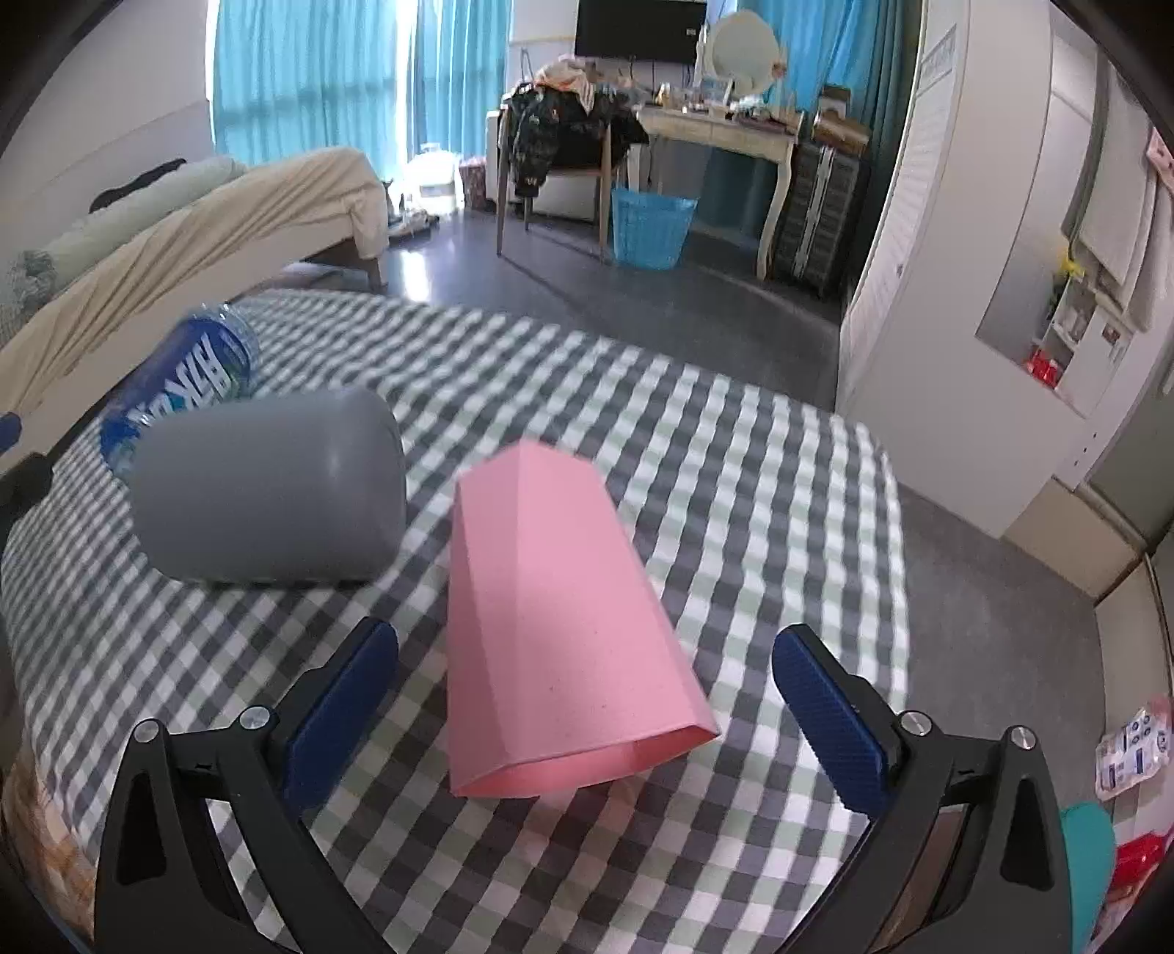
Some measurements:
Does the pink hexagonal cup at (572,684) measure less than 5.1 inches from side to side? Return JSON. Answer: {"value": true}
